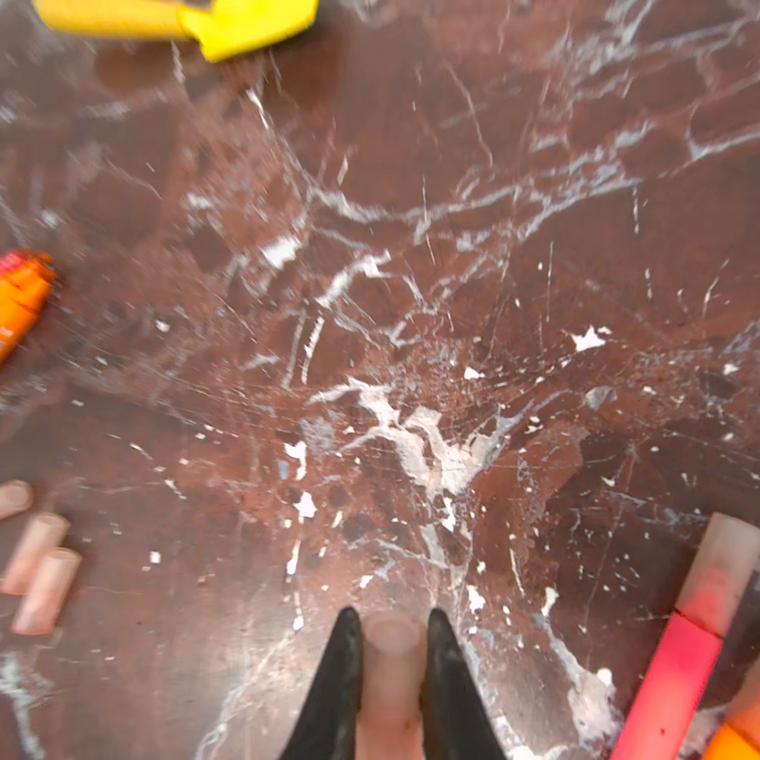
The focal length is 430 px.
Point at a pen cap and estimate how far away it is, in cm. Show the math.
Pixel: (733, 544)
Edges: (696, 623), (743, 521)
Size in pixels = √((743 - 696)² + (623 - 521)²) = 112 px
True size ≈ 3.6 cm
Depth = focal length · true size / size in pixels = 430 · 3.6 / 112 = 13.8 cm
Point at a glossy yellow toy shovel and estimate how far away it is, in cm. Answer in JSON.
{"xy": [235, 27], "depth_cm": 25.4}
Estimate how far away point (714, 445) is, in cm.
16.4
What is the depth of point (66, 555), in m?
0.218
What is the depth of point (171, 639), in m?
0.202
